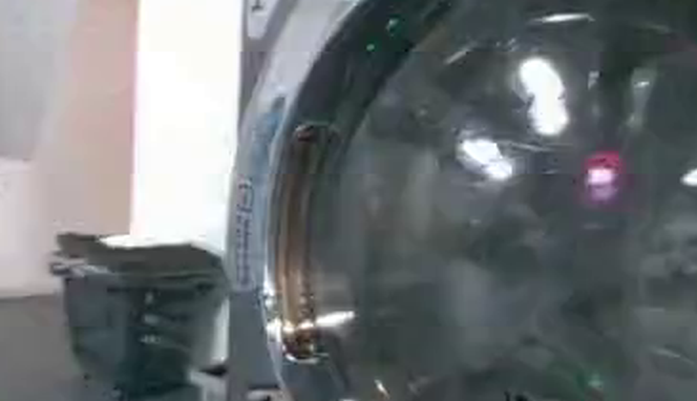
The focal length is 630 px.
Q1. Is the point at (497,14) or the label at pixel (245,235) the nearer one?
A1. point at (497,14)

Q2. Of the two, the point at (596,69) and the point at (65,251), which one is farther back?
A2. point at (65,251)

Q3. What's the distance to the point at (312,39) from the camera position? I need it in mm. Just the number.
A3. 490

Q4. Work out how far the point at (285,205) is from the camera's viewpoint. I need it in mm. Just the number.
A4. 525

Q5. Which is nearer to us in this shot, the point at (214,147) or the point at (314,130)?
A5. point at (314,130)

Q6. How distant is the point at (497,14) from the label at pixel (245,235)? I need it in mm. Just the number.
A6. 266

